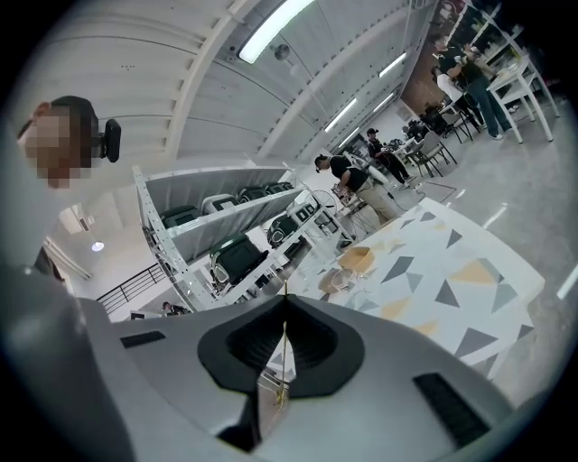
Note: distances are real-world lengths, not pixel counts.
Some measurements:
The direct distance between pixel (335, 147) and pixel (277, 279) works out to 5.14 metres.
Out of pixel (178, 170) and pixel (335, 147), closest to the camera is pixel (178, 170).
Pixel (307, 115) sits 2.73 metres from the camera.
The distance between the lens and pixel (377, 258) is 0.47 metres.
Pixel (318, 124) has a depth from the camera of 3.33 metres.
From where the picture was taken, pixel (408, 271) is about 0.30 metres away.
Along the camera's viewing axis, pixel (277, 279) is 4.04 metres out.
